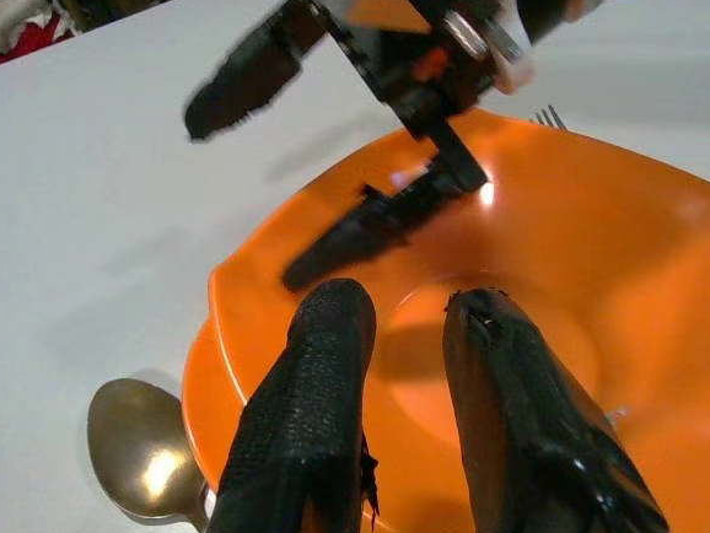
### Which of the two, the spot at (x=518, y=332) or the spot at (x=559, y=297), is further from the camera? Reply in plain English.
the spot at (x=559, y=297)

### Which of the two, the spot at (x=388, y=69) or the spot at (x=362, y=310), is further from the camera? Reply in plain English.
the spot at (x=388, y=69)

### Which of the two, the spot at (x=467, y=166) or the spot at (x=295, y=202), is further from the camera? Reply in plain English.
the spot at (x=295, y=202)

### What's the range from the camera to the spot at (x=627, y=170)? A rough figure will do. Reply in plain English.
About 0.22 meters from the camera.

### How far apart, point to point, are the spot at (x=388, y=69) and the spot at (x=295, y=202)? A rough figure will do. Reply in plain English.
That's roughly 0.07 meters.

